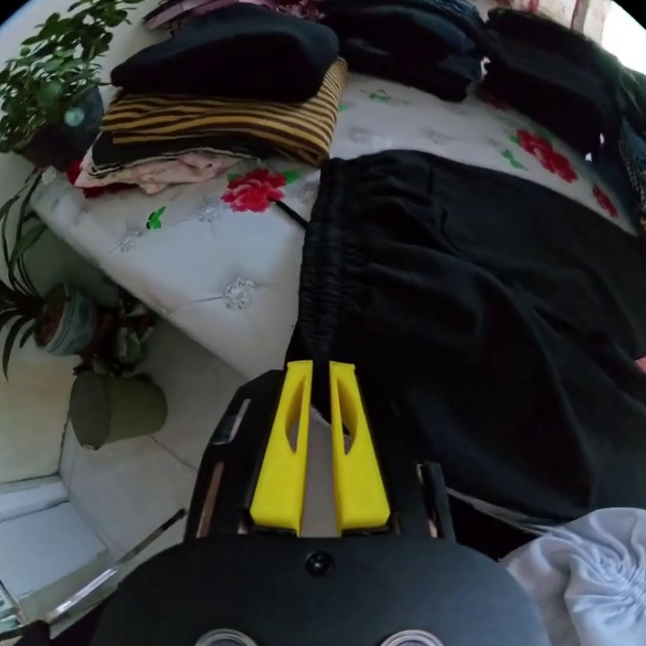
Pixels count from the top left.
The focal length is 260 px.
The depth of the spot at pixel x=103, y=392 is 725 mm.
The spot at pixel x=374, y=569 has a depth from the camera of 37 mm.
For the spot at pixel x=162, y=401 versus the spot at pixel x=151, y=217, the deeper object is the spot at pixel x=162, y=401.
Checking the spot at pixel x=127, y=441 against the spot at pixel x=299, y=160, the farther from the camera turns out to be the spot at pixel x=127, y=441.
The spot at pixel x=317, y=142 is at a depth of 278 mm.
